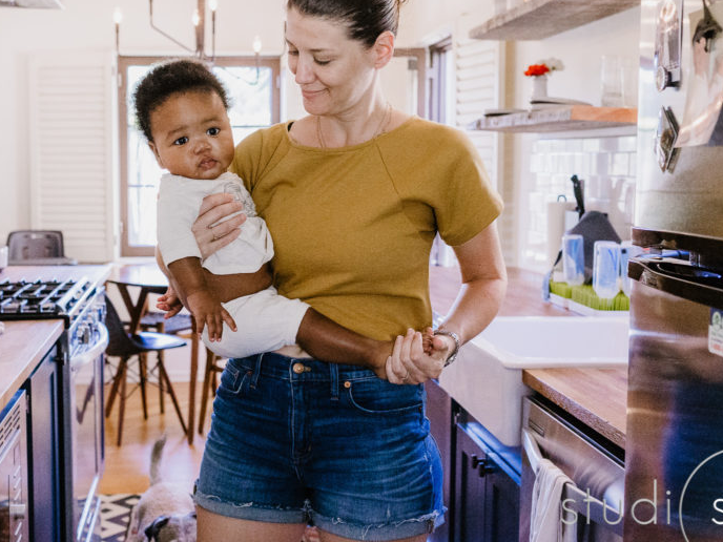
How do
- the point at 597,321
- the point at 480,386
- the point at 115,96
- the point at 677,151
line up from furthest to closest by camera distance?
the point at 115,96 > the point at 597,321 > the point at 480,386 > the point at 677,151

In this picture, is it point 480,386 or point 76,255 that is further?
point 76,255

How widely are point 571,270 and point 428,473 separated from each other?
1638 millimetres

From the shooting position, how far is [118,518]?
3434 millimetres

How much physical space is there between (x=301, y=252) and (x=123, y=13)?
488 centimetres

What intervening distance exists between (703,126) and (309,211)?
574 millimetres

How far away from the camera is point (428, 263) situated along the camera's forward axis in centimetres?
130

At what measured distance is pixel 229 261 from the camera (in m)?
1.30

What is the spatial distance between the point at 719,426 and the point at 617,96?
6.69ft

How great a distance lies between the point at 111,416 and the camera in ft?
15.6

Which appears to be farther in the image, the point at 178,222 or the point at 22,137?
the point at 22,137

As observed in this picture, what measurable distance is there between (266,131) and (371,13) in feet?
0.99

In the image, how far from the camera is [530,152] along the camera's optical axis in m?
3.73

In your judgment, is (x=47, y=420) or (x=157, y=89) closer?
(x=157, y=89)

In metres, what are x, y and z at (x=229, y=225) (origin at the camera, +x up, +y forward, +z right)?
(0.07, 1.26, -0.21)

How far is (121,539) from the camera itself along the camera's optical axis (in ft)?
10.6

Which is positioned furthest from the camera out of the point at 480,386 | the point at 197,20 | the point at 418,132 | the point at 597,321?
the point at 197,20

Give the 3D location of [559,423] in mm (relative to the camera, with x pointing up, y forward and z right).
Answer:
(-302, 1667, 391)

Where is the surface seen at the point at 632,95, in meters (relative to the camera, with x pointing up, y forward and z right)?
(0.60, 2.82, 0.91)

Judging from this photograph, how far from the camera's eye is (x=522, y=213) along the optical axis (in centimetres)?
383

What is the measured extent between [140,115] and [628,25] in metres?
2.05

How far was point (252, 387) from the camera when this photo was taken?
1274 mm

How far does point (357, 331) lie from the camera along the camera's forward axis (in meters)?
1.25
